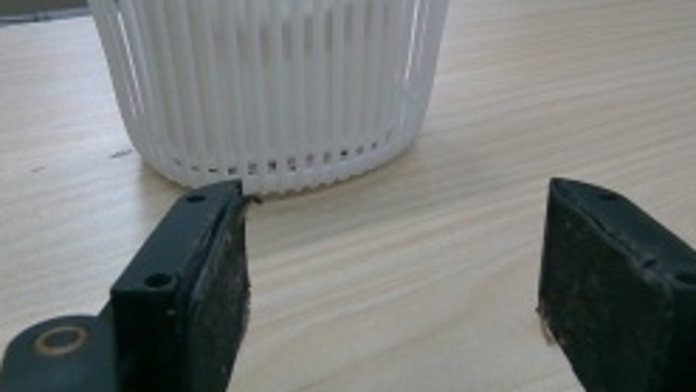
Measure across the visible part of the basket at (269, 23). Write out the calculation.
Actual size ≈ 12.6 cm
Opposite edges: (104, 48), (439, 36)
Apparent size = √((439 - 104)² + (48 - 36)²) = 335 px
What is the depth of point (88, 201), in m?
0.236
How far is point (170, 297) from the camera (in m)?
0.070
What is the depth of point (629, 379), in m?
0.076
